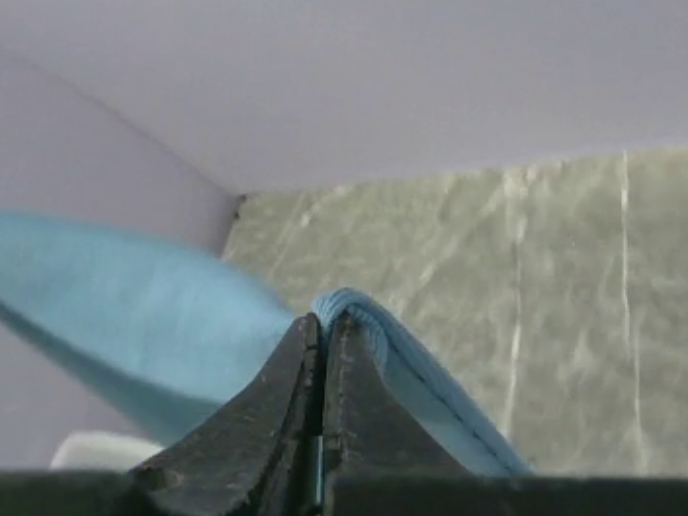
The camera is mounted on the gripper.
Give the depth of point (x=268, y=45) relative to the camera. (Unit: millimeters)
It's about 697 mm away.
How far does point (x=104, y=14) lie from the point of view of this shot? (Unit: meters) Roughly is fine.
It's roughly 0.73 m from the lens.
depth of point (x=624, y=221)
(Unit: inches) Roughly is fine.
About 26 in from the camera.
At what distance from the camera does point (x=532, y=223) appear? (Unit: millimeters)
It's 713 mm away.
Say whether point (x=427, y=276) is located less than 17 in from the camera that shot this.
no
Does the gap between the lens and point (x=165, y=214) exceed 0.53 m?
yes
